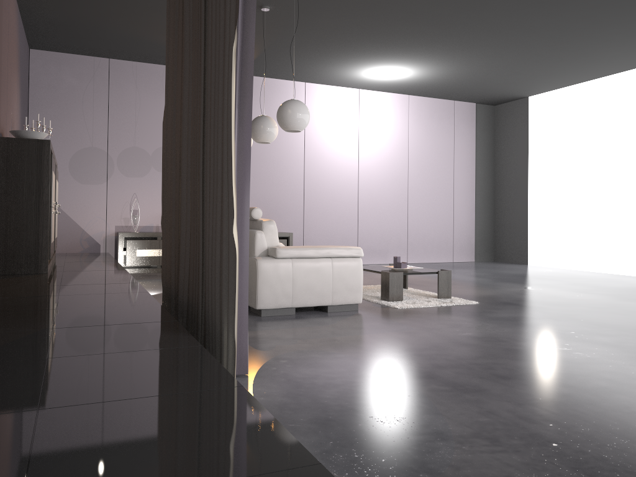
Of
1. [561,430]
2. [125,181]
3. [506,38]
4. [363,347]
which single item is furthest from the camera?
[125,181]

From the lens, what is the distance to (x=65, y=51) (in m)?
7.45

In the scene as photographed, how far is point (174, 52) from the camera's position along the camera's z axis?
11.4ft

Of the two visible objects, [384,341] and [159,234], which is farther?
[159,234]

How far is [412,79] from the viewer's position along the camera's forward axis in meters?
8.74

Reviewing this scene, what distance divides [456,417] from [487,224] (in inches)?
348

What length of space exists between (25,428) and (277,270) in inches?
122

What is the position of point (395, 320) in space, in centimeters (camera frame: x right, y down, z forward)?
(59, 83, 416)

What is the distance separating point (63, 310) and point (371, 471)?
176cm

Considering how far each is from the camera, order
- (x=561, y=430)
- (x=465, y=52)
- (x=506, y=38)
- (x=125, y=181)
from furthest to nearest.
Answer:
(x=125, y=181) > (x=465, y=52) > (x=506, y=38) > (x=561, y=430)

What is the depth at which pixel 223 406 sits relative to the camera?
52.4 inches

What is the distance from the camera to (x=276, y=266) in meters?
4.28

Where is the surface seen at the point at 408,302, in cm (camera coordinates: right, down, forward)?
(82, 83, 502)

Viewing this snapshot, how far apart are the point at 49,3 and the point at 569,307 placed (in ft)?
19.6

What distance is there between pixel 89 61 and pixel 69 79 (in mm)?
369

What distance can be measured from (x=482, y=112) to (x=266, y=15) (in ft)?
19.0

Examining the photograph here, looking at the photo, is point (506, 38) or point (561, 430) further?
point (506, 38)

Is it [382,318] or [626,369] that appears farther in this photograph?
[382,318]

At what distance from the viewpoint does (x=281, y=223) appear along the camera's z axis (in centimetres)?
879

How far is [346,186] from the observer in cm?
928

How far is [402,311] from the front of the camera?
181 inches

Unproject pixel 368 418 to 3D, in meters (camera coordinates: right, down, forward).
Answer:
(0.19, 0.79, 2.10)

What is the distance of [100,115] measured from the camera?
771 cm
